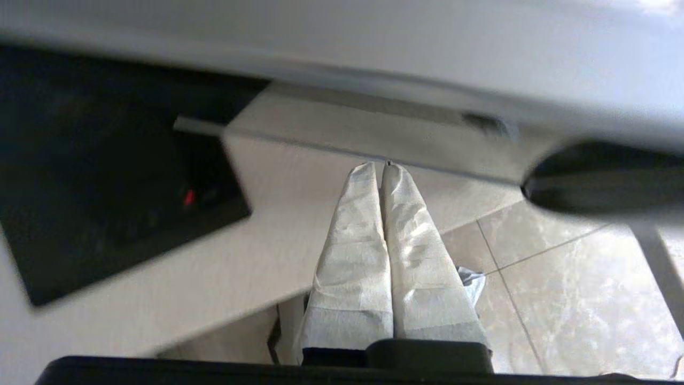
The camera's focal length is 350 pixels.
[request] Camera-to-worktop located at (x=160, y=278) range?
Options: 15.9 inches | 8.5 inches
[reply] 15.9 inches
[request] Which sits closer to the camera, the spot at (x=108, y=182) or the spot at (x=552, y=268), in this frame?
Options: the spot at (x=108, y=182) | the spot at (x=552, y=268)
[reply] the spot at (x=108, y=182)
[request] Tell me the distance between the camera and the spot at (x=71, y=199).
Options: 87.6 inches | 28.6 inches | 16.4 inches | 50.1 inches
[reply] 16.4 inches
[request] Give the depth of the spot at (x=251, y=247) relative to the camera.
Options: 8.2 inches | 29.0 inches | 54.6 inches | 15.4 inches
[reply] 15.4 inches
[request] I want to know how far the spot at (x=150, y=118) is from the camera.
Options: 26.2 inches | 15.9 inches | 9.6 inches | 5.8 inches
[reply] 15.9 inches
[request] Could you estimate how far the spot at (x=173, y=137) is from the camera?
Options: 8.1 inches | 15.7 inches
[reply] 15.7 inches
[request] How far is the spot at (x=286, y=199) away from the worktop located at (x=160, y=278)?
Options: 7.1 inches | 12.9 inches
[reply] 7.1 inches
